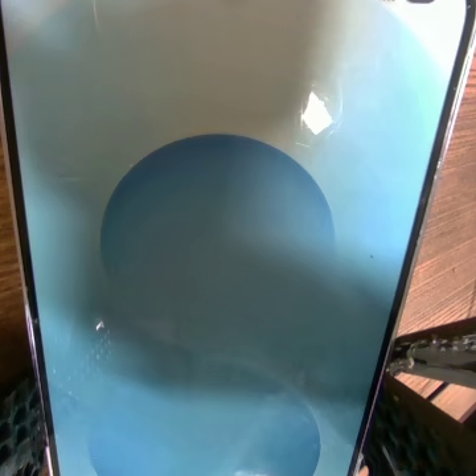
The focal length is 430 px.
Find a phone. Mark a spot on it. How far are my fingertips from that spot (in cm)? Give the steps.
Where the fingertips would meet: pixel (202, 391), depth ≈ 9.5 cm
Phone: pixel (228, 126), depth ≈ 6.5 cm
Forward = object depth - fingertip depth = 6.5 - 9.5 = -3.0 cm
Right of the fingertips ≈ 0.4 cm
Down from the fingertips ≈ -5.1 cm
Total distance = √(forward² + right² + down²) = √((-3.0)² + 0.4² + (-5.1)²) = 5.9 cm
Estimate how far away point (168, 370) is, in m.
0.082
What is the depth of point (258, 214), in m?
0.070
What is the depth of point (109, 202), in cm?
6.9
